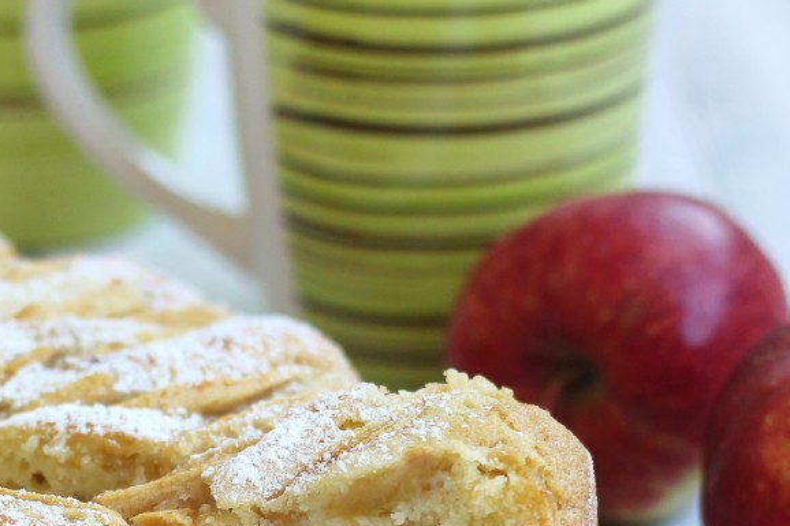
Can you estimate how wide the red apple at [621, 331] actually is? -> 6.6 centimetres
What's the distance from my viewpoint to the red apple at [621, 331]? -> 55.9 centimetres
